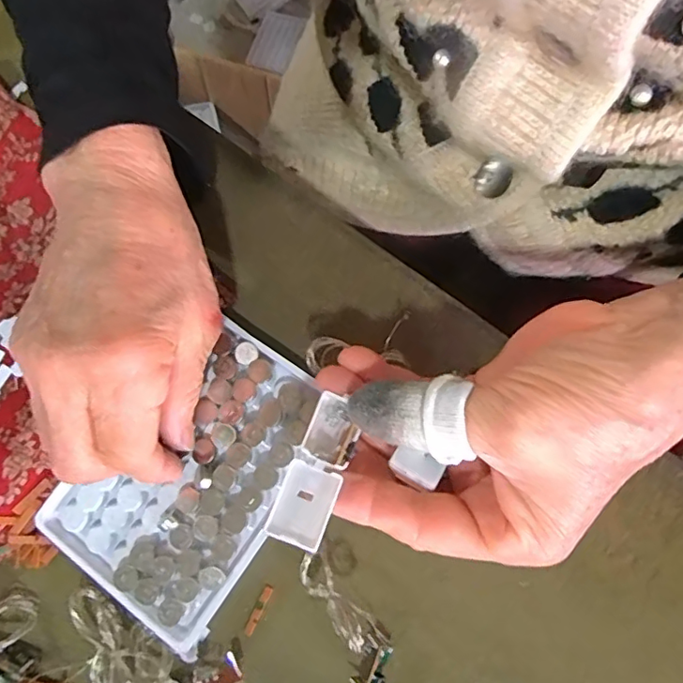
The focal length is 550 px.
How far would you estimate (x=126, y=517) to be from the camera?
0.830 ft

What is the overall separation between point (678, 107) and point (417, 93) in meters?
0.134

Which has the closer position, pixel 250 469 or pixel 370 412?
pixel 370 412

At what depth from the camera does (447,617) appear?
236 millimetres

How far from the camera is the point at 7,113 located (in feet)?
1.008

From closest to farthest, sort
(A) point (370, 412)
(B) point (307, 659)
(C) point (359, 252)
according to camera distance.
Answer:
(A) point (370, 412), (B) point (307, 659), (C) point (359, 252)

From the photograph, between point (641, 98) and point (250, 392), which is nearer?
point (641, 98)

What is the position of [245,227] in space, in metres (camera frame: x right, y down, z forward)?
(-0.050, -0.059, 0.286)

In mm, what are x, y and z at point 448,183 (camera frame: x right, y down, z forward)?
(58, -85, 297)

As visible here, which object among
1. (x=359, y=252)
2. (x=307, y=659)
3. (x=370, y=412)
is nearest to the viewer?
(x=370, y=412)

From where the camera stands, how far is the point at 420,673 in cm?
23.4

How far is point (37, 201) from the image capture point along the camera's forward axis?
29.7 cm

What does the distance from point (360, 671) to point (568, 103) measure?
9.56 inches

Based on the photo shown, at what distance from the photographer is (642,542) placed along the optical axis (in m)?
0.235

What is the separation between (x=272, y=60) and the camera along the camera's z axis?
1.172 metres

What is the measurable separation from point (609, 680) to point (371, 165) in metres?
0.302

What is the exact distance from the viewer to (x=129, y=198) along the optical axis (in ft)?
0.670

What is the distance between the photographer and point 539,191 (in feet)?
0.927

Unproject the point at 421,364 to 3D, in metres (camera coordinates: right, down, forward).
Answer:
(0.038, 0.011, 0.261)

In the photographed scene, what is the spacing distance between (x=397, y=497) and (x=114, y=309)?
0.389 feet

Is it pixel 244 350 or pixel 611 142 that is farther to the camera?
pixel 244 350

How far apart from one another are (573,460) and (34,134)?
31.6 centimetres

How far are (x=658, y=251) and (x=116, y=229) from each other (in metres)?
0.264
